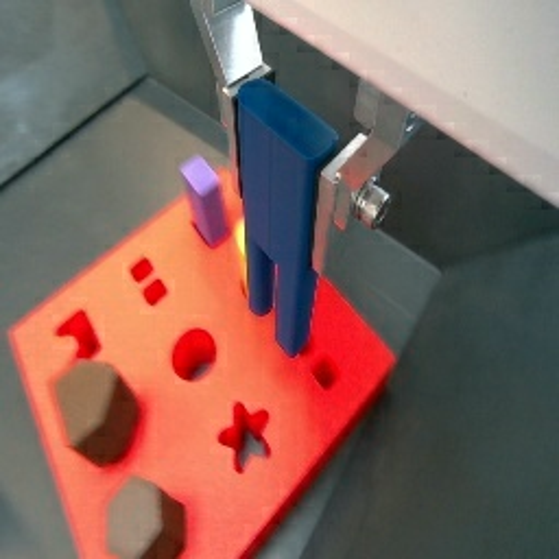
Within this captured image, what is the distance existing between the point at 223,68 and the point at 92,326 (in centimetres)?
23.3

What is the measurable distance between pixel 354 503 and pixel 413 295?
0.556 ft

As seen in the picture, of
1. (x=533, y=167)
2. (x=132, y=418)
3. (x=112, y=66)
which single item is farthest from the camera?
(x=112, y=66)

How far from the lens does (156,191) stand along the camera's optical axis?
0.429 meters

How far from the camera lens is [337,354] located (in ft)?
0.871

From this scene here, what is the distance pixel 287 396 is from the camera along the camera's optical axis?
0.253 meters

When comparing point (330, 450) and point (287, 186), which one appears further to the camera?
point (330, 450)

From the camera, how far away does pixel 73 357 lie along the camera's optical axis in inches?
10.86

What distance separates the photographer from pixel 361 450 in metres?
0.270

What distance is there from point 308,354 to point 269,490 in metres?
0.079

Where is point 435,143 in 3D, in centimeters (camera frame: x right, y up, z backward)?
(14.3, 9.0, -29.7)

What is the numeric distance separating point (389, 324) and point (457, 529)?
0.163 meters

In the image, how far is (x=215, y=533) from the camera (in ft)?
0.708

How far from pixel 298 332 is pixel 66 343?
0.216 metres

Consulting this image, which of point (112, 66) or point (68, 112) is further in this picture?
point (112, 66)

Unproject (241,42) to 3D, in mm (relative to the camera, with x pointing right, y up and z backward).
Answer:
(-12, 65, -124)

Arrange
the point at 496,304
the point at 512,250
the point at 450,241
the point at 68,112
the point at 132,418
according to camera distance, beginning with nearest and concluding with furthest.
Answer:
the point at 132,418
the point at 496,304
the point at 512,250
the point at 450,241
the point at 68,112

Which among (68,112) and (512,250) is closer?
(512,250)

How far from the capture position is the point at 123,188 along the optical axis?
0.435 meters

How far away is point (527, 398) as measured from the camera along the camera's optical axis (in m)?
0.202

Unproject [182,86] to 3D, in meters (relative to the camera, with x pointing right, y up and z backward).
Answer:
(-0.134, 0.215, -0.501)

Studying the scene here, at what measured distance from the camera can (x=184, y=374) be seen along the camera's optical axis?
0.291 meters

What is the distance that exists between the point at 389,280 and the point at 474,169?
0.109m
